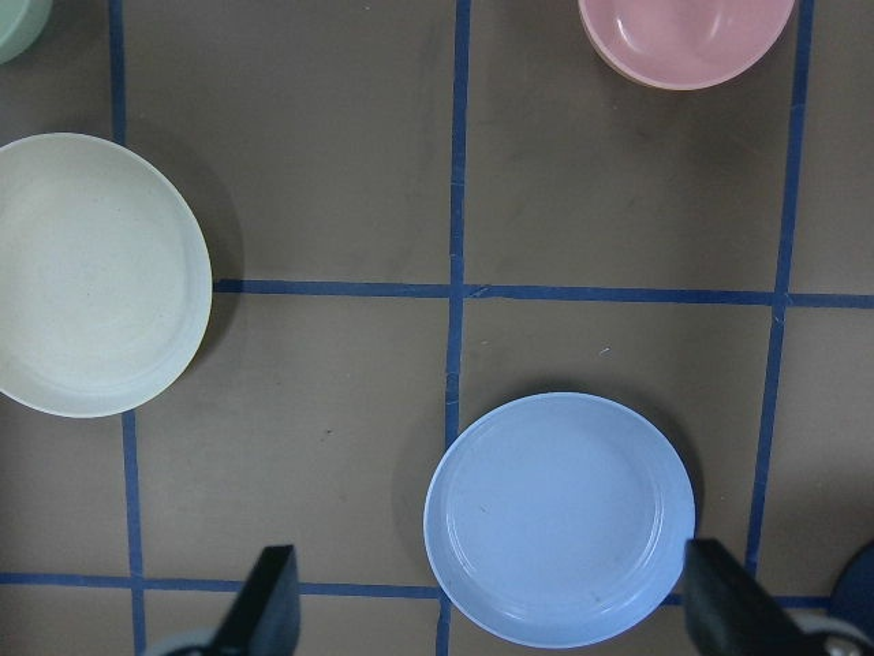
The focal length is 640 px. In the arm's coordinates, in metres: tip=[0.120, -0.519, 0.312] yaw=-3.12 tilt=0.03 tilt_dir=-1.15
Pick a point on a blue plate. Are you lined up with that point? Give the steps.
Blue plate: at (560, 506)
Going straight down, the gripper lands at: (462, 371)
Gap right in the picture ≈ 0.073 m
Gap up in the picture ≈ -0.107 m
Picture right, in the arm's axes = (cos(yaw), sin(yaw)) = (cos(-3.12), sin(-3.12)) = (-1.000, -0.022)
Picture up, in the arm's axes = (-sin(yaw), cos(yaw)) = (0.022, -1.000)
Move = gap right × picture right + gap up × picture up = 0.073 × (-1.000, -0.022) + (-0.107) × (0.022, -1.000) = (-0.075, 0.105) m
Target = tip + move = (0.120, -0.519) + (-0.075, 0.105) = (0.045, -0.414) m
Distance to move = √((-0.075)² + 0.105²) = 0.129 m
Lined up (within 0.02 m)? 0.129 ≥ 0.02, so no
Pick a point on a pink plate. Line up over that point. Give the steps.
Pink plate: at (669, 44)
Going straight down, the gripper lands at: (462, 371)
Gap right in the picture ≈ 0.145 m
Gap up in the picture ≈ 0.227 m
Picture right, in the arm's axes = (cos(yaw), sin(yaw)) = (cos(-3.12), sin(-3.12)) = (-1.000, -0.022)
Picture up, in the arm's axes = (-sin(yaw), cos(yaw)) = (0.022, -1.000)
Move = gap right × picture right + gap up × picture up = 0.145 × (-1.000, -0.022) + 0.227 × (0.022, -1.000) = (-0.140, -0.230) m
Target = tip + move = (0.120, -0.519) + (-0.140, -0.230) = (-0.020, -0.749) m
Distance to move = √((-0.140)² + (-0.230)²) = 0.269 m
Lined up to begin with (within 0.02 m)? 0.269 ≥ 0.02, so no
